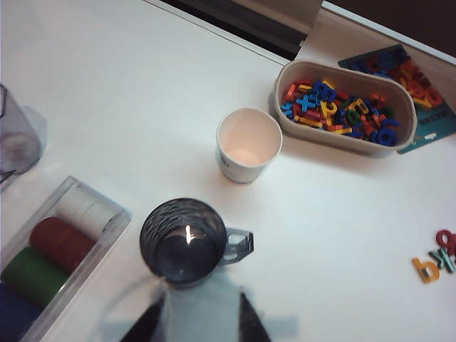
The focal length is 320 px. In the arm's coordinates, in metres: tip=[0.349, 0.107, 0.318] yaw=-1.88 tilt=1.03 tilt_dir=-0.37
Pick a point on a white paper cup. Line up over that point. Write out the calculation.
White paper cup: at (249, 135)
Spot straight below the gripper: (197, 325)
Offset right in the image ~ 0.049 m
Offset up in the image ~ 0.212 m
Image right, in the arm's axes = (cos(yaw), sin(yaw)) = (cos(-1.88), sin(-1.88)) = (-0.304, -0.953)
Image up, in the arm's axes = (-sin(yaw), cos(yaw)) = (0.953, -0.304)
Move = offset right * image right + offset up * image up = 0.049 * (-0.304, -0.953) + 0.212 * (0.953, -0.304) = (0.187, -0.111) m
Target = tip + move = (0.349, 0.107) + (0.187, -0.111) = (0.536, -0.004) m
Length of the move = sqrt(0.187**2 + (-0.111)**2) = 0.217 m
Lined up before moving (within 0.02 m)? 0.217 >= 0.02, so no
